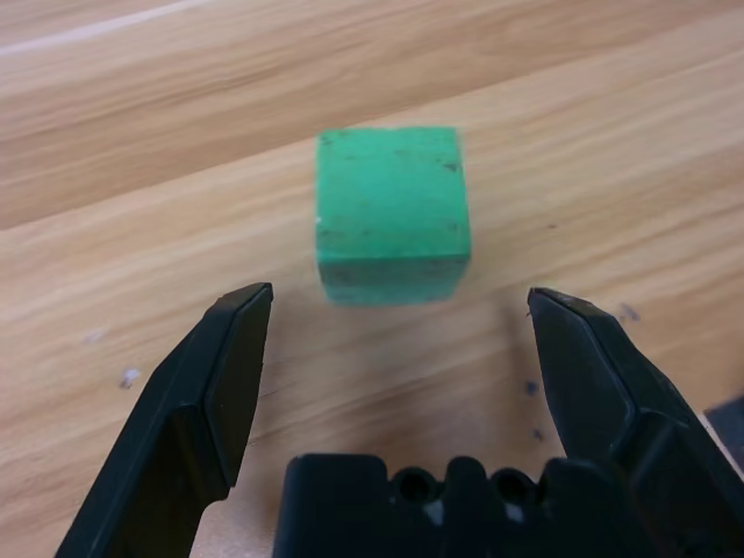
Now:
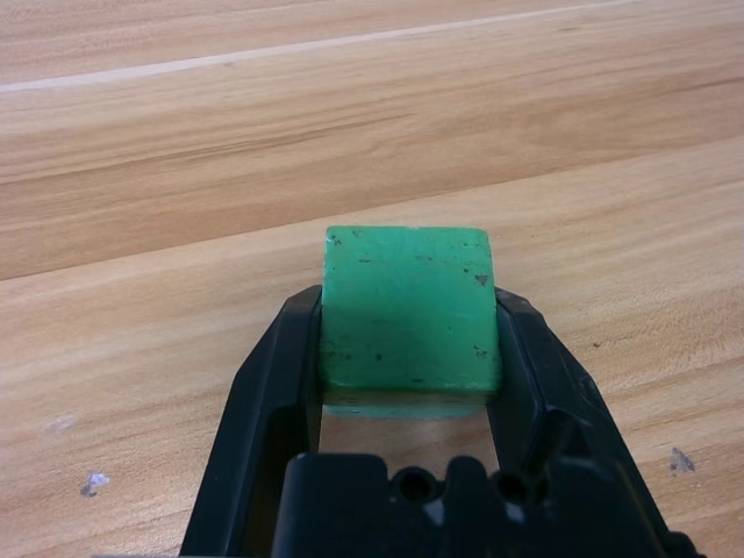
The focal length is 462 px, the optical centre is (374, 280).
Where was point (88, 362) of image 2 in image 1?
[109, 283]
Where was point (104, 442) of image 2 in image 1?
[132, 346]
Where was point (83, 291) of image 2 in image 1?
[94, 225]
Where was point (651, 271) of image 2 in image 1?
[600, 158]
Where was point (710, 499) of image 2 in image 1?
[651, 340]
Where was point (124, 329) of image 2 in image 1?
[136, 253]
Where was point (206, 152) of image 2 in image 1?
[188, 94]
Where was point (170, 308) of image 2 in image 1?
[173, 232]
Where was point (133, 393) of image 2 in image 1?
[151, 305]
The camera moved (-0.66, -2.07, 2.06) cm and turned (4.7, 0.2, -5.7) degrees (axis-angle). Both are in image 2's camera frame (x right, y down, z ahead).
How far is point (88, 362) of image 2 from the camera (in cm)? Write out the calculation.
Match in image 1: (109, 283)
Lens distortion: small
With the camera's turn undone = (109, 283) rotated by (-4.7, -0.2, 5.7) degrees = (106, 294)
Parallax in y = 294 - 362 = -68 px
Pixels from centre = 294 - 280 = 14 px
Depth = (focal length * move down - pixels from centre * move ahead) / parallax = (462 * (-2.07) - 14 * 2.06) / (-68) = (-956.34 - 28.84) / (-68) = -985.18 / (-68) = 14.5 cm
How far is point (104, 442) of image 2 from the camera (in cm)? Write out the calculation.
Match in image 1: (132, 346)
Lens distortion: small
With the camera's turn undone = (132, 346) rotated by (-4.7, -0.2, 5.7) degrees = (119, 360)
Parallax in y = 360 - 442 = -82 px
Pixels from centre = 360 - 280 = 80 px
Depth = (focal length * move down - pixels from centre * move ahead) / parallax = (462 * (-2.07) - 80 * 2.06) / (-82) = (-956.34 - 164.8) / (-82) = -1121.14 / (-82) = 13.7 cm
